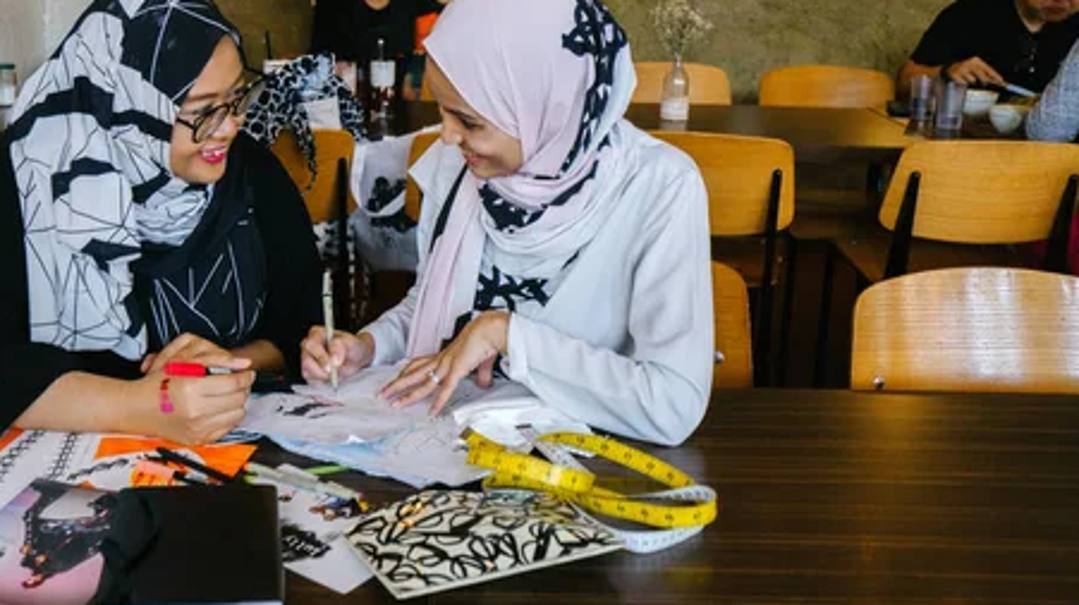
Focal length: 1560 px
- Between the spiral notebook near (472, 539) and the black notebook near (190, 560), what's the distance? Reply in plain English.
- The distance of the spiral notebook near (472, 539) from the black notebook near (190, 560) is about 0.22 metres.
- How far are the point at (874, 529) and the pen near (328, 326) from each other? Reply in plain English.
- Measured point to point, the point at (874, 529) and the pen near (328, 326) are 0.58 metres apart.
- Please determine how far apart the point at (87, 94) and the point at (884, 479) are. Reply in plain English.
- As the crow flies, the point at (87, 94) to the point at (884, 479) is 0.89 metres.
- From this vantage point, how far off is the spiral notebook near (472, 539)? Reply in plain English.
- The camera depth at the spiral notebook near (472, 539) is 1.22 metres.
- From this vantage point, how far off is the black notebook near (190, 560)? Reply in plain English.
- In camera coordinates, the black notebook near (190, 560) has a depth of 1.17 metres.
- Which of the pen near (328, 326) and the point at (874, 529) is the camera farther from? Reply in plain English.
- Between the pen near (328, 326) and the point at (874, 529), the more distant from the lens is the pen near (328, 326).
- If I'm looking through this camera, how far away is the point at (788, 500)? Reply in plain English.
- In this image, the depth of the point at (788, 500) is roughly 1.34 metres.
